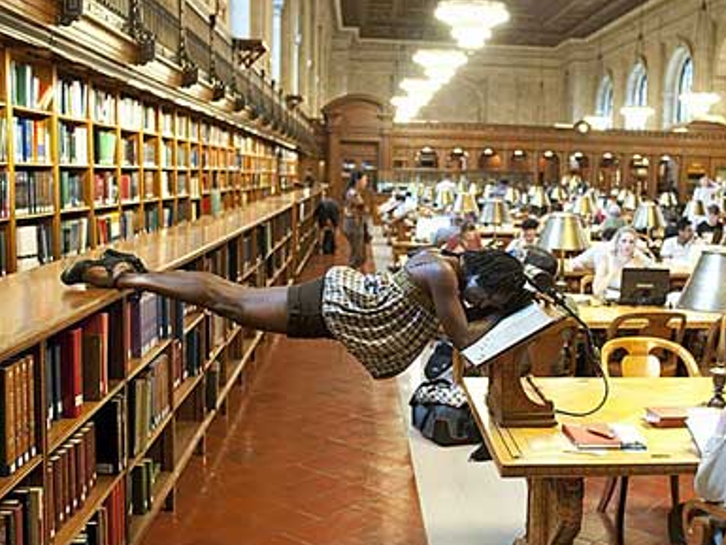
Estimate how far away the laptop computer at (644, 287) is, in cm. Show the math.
Edges: (620, 287), (670, 287)
Real size ≈ 29.8 cm
Apparent size = 670 - 620 = 50 px
Focal length ≈ 980 px
Distance from the camera = focal length · real size / apparent size = 980 · 29.8 / 50 = 584.1 cm
